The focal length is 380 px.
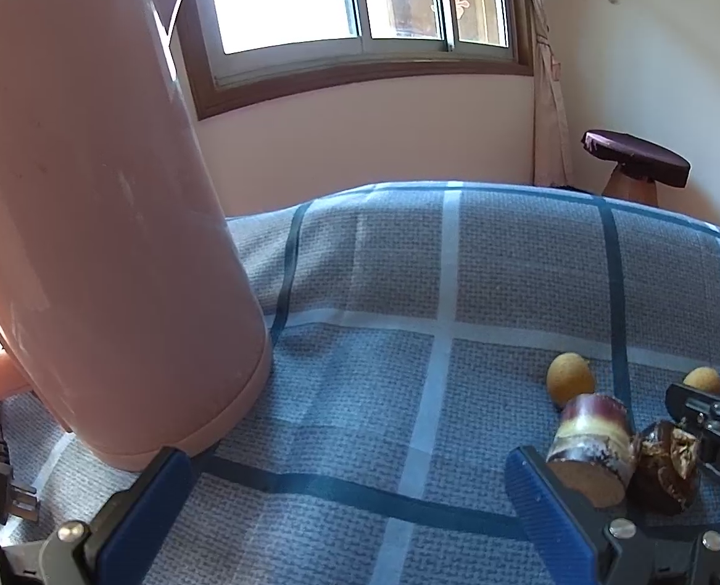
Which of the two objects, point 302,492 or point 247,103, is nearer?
point 302,492

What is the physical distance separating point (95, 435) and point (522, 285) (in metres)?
0.239

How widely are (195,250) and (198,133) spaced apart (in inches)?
31.18

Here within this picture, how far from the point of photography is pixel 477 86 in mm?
1445

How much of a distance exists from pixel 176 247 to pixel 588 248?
0.722 feet

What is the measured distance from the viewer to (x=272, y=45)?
87.4 centimetres

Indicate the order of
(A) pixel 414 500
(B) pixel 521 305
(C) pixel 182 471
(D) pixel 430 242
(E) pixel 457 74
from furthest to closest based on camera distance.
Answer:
(E) pixel 457 74 → (D) pixel 430 242 → (B) pixel 521 305 → (A) pixel 414 500 → (C) pixel 182 471

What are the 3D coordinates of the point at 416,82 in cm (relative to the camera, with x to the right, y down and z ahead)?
(20.7, -76.4, 120.5)

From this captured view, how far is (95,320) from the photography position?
0.120 metres

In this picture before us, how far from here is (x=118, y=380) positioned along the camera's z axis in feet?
0.433

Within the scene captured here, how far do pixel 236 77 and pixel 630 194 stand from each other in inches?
69.45

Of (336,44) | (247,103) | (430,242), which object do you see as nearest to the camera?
(430,242)

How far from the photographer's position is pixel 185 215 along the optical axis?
147mm

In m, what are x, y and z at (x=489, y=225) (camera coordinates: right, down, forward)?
(0.077, -0.041, 0.215)

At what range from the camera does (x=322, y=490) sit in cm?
13.3

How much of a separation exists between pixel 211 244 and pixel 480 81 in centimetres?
170.4

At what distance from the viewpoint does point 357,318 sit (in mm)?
219

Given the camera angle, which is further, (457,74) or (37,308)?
(457,74)

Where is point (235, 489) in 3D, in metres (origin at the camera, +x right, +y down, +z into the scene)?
(-0.055, 0.086, 0.144)

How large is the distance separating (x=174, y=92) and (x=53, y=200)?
0.072m

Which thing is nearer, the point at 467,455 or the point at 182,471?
the point at 182,471

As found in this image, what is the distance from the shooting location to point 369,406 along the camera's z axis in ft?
0.559

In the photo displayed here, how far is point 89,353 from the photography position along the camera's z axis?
0.123 metres
